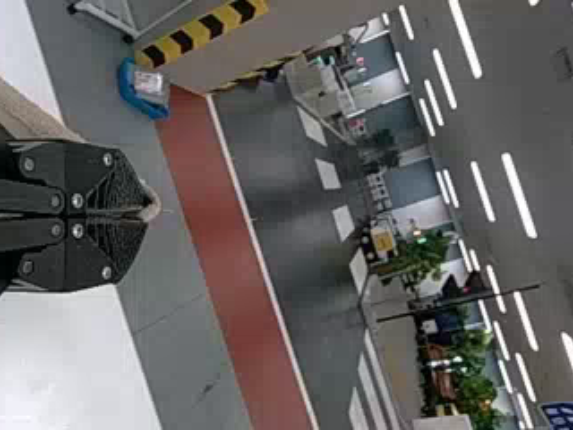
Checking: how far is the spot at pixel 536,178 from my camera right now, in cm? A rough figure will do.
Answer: 477 cm, roughly.
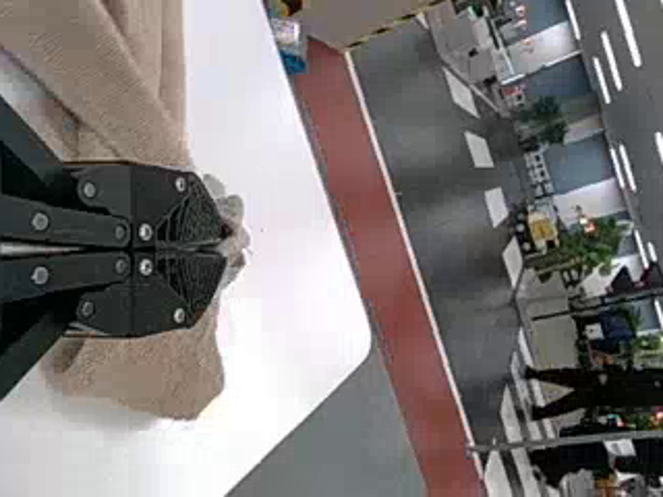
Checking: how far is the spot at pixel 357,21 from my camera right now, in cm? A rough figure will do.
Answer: 258 cm, roughly.
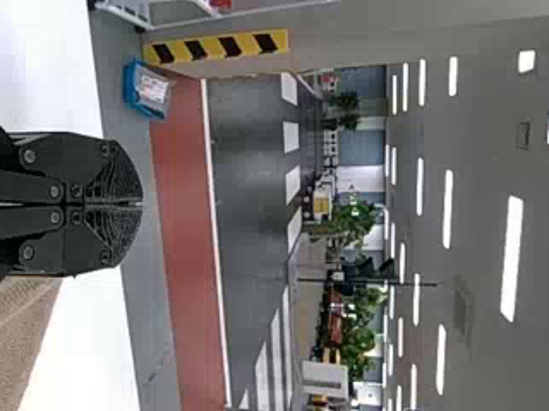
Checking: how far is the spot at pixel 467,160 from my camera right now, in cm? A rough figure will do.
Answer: 513 cm, roughly.
